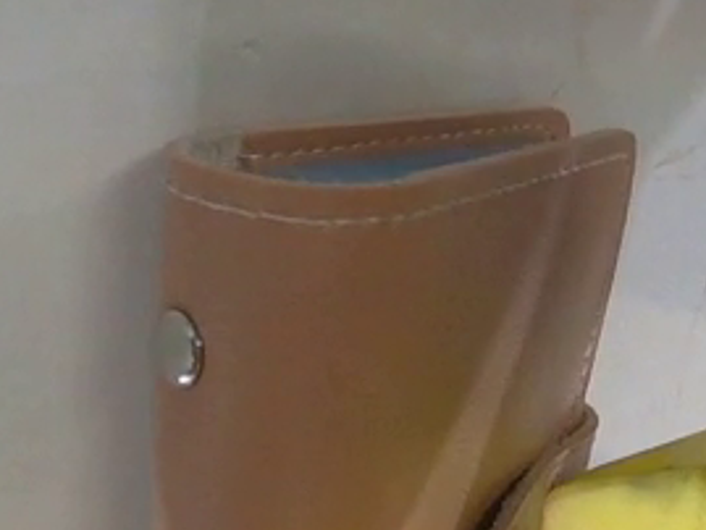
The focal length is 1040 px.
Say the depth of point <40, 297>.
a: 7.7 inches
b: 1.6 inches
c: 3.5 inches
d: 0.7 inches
c
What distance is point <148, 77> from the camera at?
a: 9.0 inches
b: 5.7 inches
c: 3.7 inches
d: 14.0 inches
c
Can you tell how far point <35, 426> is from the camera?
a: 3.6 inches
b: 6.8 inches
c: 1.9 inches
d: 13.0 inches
a
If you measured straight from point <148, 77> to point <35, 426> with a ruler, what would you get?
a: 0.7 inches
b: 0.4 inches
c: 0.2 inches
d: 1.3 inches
d
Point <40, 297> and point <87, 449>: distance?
0.7 inches
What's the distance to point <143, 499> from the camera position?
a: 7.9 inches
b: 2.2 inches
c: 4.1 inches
c
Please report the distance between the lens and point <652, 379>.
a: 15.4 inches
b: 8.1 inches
b
